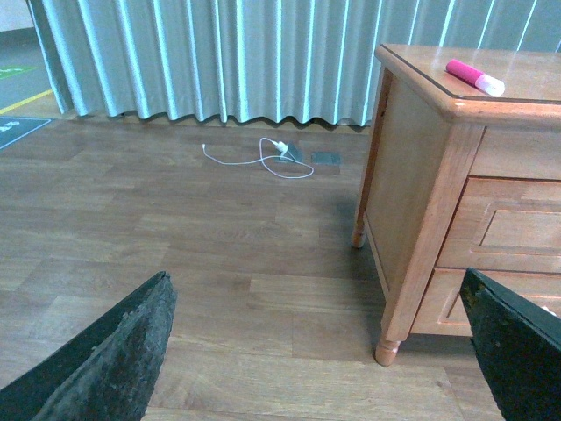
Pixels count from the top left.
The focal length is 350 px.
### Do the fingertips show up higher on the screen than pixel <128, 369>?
yes

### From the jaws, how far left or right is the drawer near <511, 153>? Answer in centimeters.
26.1 to the right

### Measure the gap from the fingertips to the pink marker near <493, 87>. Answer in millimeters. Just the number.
385

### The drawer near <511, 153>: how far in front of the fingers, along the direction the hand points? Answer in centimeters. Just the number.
30.9

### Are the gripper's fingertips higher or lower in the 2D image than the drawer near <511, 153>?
lower

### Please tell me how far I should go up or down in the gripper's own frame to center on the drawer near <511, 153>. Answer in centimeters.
7.3 down

